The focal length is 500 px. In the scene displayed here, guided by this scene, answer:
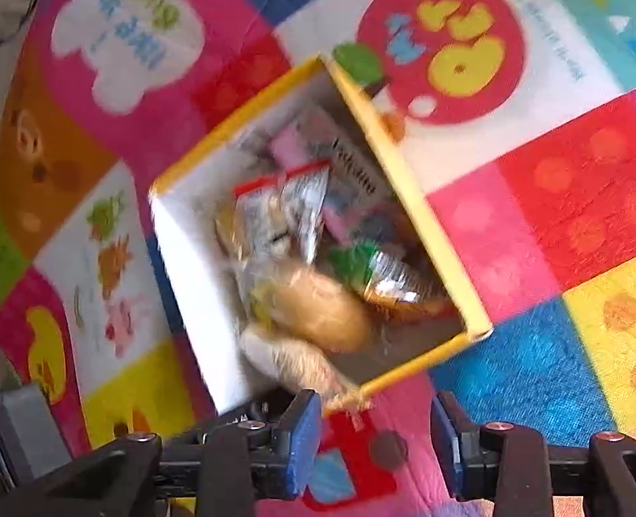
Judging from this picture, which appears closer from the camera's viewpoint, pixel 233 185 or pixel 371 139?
pixel 371 139

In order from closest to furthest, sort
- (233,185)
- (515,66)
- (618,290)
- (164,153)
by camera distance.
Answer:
(618,290) < (515,66) < (233,185) < (164,153)

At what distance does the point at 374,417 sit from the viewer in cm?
32.1

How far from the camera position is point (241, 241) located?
33.5 cm

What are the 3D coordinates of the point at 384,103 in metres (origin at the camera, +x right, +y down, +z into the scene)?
(0.047, -0.113, 0.352)

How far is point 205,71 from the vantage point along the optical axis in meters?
0.425

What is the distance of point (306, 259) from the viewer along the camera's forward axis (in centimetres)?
29.2

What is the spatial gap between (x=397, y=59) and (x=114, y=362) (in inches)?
14.76

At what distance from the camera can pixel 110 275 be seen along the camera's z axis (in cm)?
47.4

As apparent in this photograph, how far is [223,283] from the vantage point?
356 millimetres

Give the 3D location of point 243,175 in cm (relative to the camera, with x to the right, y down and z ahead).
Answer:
(-5.4, -5.9, 35.3)

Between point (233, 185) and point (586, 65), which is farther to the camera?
point (233, 185)

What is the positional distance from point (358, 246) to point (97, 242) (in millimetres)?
341

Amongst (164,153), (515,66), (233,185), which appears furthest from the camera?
(164,153)

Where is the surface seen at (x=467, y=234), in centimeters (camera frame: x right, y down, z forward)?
(9.4, -1.6, 30.7)

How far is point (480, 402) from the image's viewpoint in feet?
0.944

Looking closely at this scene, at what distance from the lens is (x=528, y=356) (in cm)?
27.9

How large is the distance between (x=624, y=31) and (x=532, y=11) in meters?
0.068

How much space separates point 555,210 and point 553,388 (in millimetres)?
110

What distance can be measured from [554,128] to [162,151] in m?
0.343

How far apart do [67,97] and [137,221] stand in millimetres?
141

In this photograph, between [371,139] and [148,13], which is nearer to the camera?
[371,139]

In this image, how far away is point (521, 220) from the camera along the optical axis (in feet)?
0.955
